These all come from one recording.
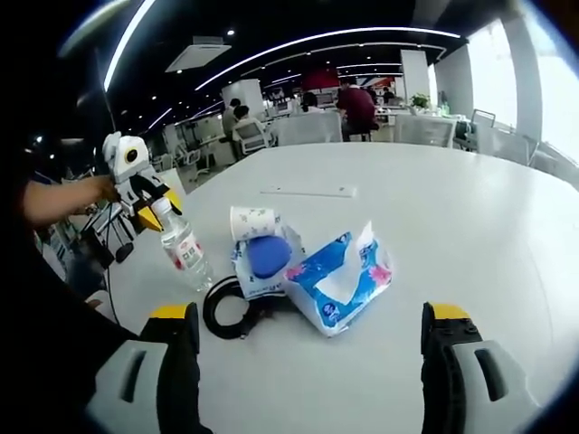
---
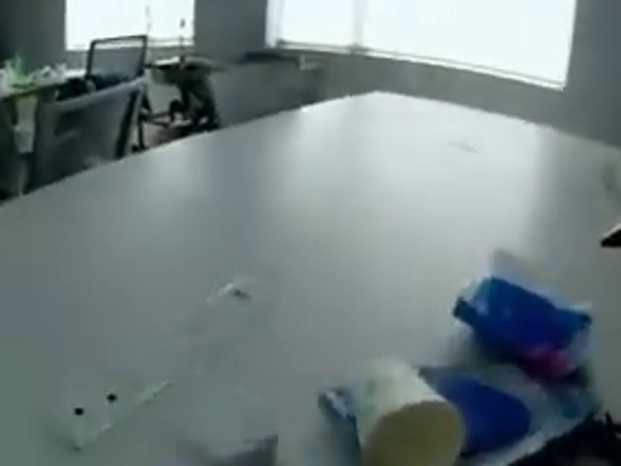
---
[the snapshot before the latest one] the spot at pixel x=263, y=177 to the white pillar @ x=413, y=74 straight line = 524.3 centimetres
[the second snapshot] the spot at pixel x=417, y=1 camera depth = 209.1 centimetres
